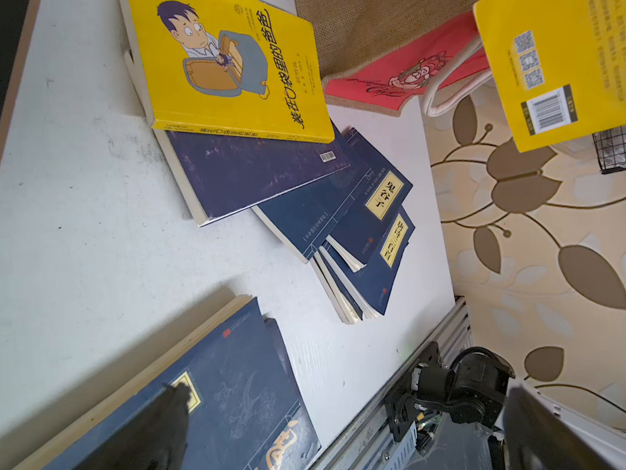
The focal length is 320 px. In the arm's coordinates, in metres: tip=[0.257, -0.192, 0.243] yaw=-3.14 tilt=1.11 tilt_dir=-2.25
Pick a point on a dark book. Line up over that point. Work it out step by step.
Dark book: pixel (365, 223)
Spot straight below the gripper: (99, 360)
Error right in the image ≈ 0.249 m
Error up in the image ≈ 0.144 m
Image right, in the arm's axes = (cos(yaw), sin(yaw)) = (cos(-3.14), sin(-3.14)) = (-1.000, -0.002)
Image up, in the arm's axes = (-sin(yaw), cos(yaw)) = (0.002, -1.000)
Move = error right × image right + error up × image up = 0.249 × (-1.000, -0.002) + 0.144 × (0.002, -1.000) = (-0.249, -0.144) m
Target = tip + move = (0.257, -0.192) + (-0.249, -0.144) = (0.008, -0.336) m
Length of the move = √((-0.249)² + (-0.144)²) = 0.288 m
Lined up before moving (within 0.02 m)? 0.288 ≥ 0.02, so no
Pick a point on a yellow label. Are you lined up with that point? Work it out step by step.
Yellow label: pixel (381, 199)
Spot straight below the gripper: (99, 360)
Error right in the image ≈ 0.287 m
Error up in the image ≈ 0.187 m
Image right, in the arm's axes = (cos(yaw), sin(yaw)) = (cos(-3.14), sin(-3.14)) = (-1.000, -0.002)
Image up, in the arm's axes = (-sin(yaw), cos(yaw)) = (0.002, -1.000)
Move = error right × image right + error up × image up = 0.287 × (-1.000, -0.002) + 0.187 × (0.002, -1.000) = (-0.287, -0.188) m
Target = tip + move = (0.257, -0.192) + (-0.287, -0.188) = (-0.030, -0.380) m
Length of the move = √((-0.287)² + (-0.188)²) = 0.343 m
Lined up (within 0.02 m)? 0.343 ≥ 0.02, so no
